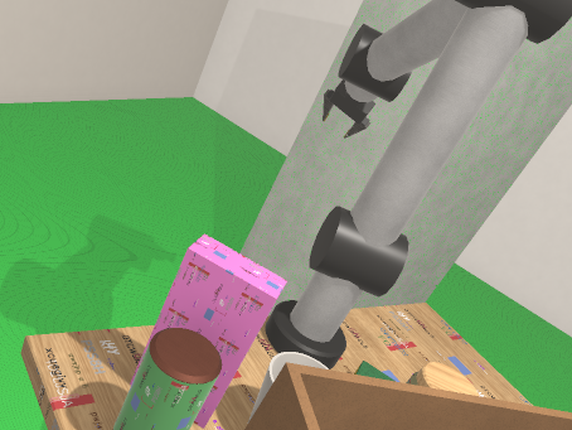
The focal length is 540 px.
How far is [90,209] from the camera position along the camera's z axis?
7.865ft

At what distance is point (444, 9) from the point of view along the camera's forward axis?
65.3cm

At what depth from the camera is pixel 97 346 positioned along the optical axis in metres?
0.576

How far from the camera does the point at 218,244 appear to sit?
510 millimetres

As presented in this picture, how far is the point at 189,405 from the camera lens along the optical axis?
442 mm

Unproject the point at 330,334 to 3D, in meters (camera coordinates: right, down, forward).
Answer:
(0.059, 0.161, 0.716)

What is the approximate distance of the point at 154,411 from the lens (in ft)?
1.442

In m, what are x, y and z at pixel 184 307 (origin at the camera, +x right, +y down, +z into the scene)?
(-0.096, 0.087, 0.500)

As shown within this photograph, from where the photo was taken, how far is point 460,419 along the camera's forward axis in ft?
1.651

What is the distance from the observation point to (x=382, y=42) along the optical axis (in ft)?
2.671
